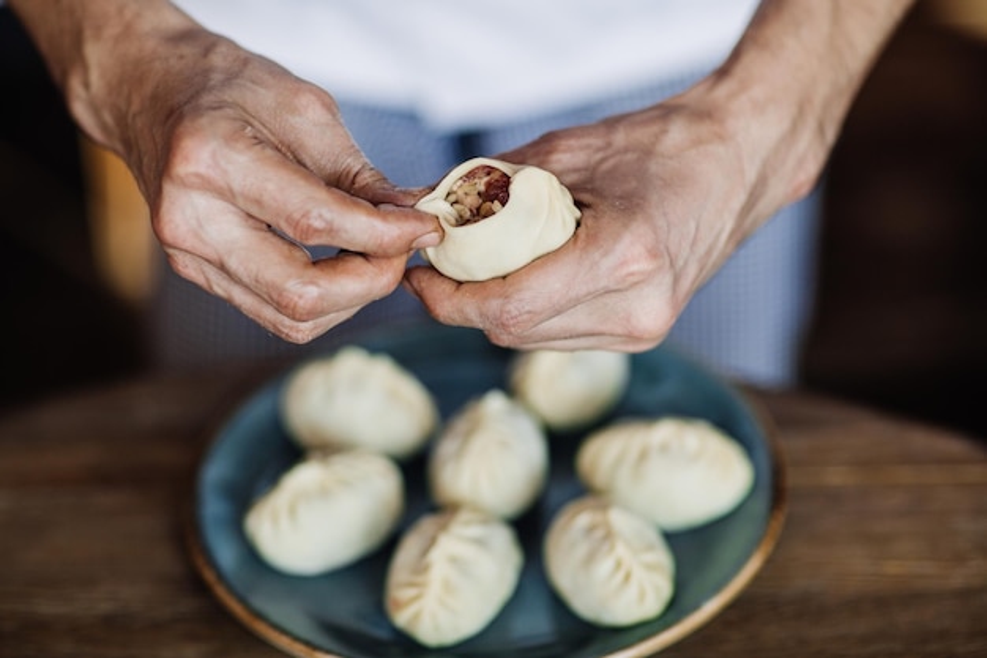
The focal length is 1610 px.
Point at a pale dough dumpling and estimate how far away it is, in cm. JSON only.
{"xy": [667, 469], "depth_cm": 65.6}
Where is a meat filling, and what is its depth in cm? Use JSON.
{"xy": [478, 194], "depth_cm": 57.6}
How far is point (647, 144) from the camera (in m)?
0.614
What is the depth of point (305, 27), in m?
0.772
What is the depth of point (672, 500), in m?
0.649
